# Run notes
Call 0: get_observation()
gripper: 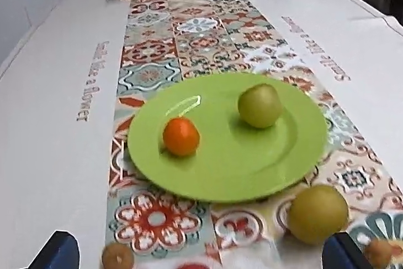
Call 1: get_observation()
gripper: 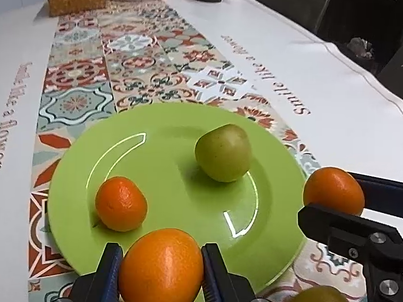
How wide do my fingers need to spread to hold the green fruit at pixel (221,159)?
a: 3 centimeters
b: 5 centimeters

b

